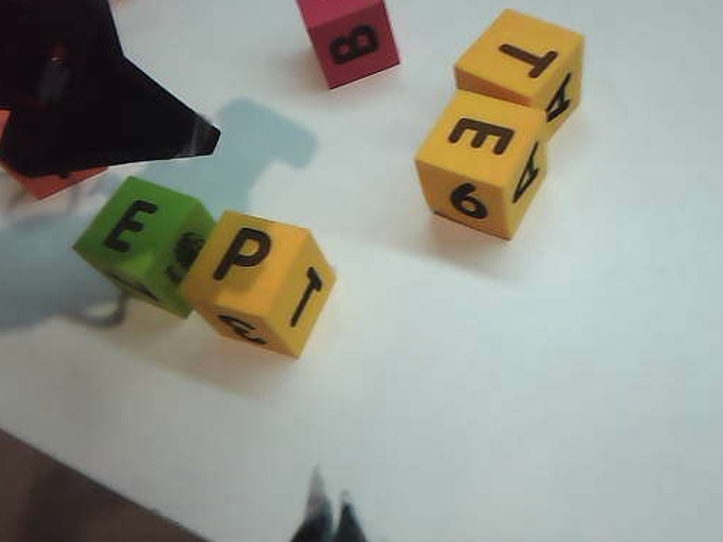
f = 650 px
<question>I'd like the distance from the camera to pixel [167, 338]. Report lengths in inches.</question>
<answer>Roughly 14.6 in from the viewpoint.</answer>
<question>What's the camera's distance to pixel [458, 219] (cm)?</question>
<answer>35.6 cm.</answer>
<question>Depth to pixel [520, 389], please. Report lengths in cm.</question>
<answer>30.6 cm or so.</answer>
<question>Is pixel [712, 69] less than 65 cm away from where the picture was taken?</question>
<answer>Yes.</answer>
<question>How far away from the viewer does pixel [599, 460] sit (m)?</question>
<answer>About 0.282 m.</answer>
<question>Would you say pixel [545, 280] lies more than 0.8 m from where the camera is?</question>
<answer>No.</answer>
